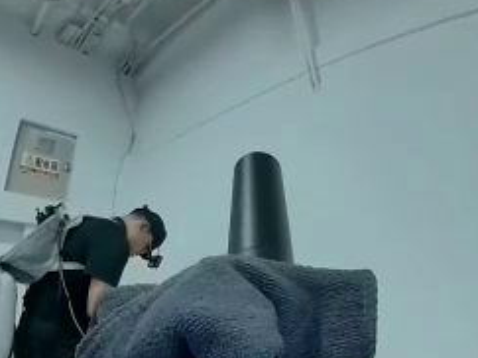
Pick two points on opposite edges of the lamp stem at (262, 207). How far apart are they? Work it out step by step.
True span ~ 3.6 cm
Opposite edges: (231, 207), (286, 207)
Apparent span = 286 - 231 = 55 px
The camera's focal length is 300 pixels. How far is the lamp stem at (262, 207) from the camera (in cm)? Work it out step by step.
Distance = focal length * true span / apparent span = 300 * 3.6 / 55 = 19.6 cm
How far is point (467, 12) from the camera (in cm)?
87.2
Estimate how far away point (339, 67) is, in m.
1.248
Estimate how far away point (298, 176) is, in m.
1.319
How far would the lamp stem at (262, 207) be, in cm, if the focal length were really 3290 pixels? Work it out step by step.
Distance = focal length * true span / apparent span = 3290 * 3.6 / 55 = 215.3 cm
